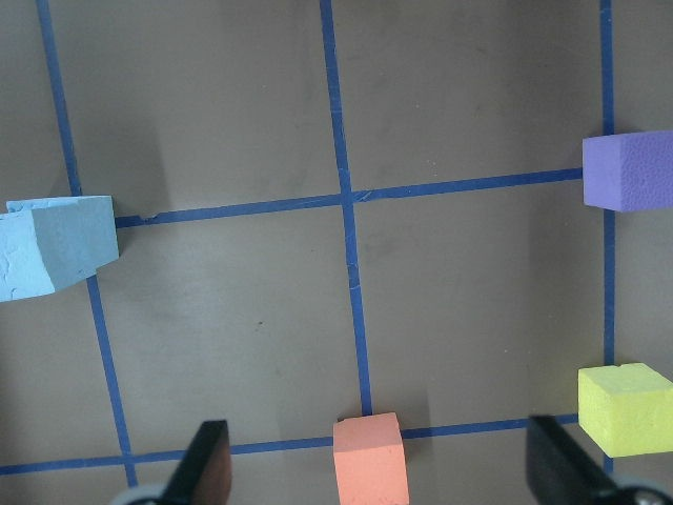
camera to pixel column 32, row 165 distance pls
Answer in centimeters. 44.1 centimeters
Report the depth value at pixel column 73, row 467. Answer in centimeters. 49.5 centimeters
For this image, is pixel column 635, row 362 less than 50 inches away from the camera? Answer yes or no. yes
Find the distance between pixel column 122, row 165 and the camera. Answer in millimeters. 440 millimeters
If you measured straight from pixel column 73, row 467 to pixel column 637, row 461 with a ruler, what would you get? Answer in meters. 0.570 meters
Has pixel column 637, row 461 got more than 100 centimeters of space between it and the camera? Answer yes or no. no
